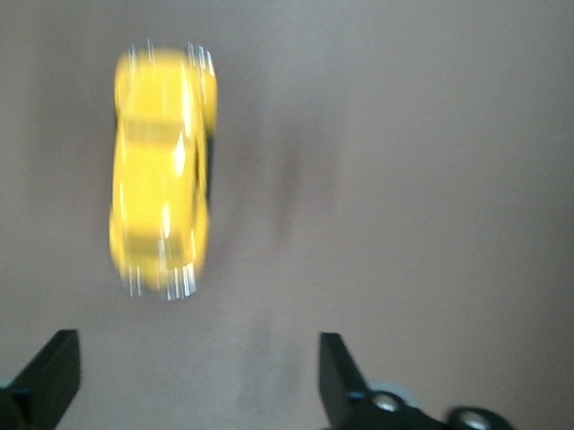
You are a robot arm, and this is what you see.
Prompt: Sideways adjustment for the yellow beetle car, in inches?
Response: Left by 0.5 inches.

Prompt: The yellow beetle car — how far ahead of the fingertips along the approach axis, in inches?
Response: 0.3 inches.

Prompt: How far is the yellow beetle car displaced vertically from the end effector's aim, in the end effector frame, in inches?
Response: Up by 3.8 inches.

